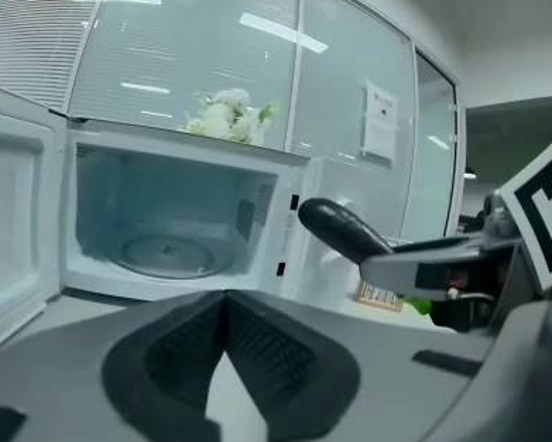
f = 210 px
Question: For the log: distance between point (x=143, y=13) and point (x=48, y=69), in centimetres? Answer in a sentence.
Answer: The 3D distance between point (x=143, y=13) and point (x=48, y=69) comes to 53.9 centimetres.

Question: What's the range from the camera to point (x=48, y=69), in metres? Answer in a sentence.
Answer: In camera coordinates, point (x=48, y=69) has a depth of 0.456 metres.

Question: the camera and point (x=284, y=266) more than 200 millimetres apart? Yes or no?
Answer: Yes.

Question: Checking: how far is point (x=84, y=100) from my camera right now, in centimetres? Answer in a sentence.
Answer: Point (x=84, y=100) appears at a camera distance of 58.4 centimetres.

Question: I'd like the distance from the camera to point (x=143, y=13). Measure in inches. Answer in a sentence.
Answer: In camera coordinates, point (x=143, y=13) has a depth of 22.9 inches.

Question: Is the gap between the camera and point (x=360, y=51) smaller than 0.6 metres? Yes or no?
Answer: No.

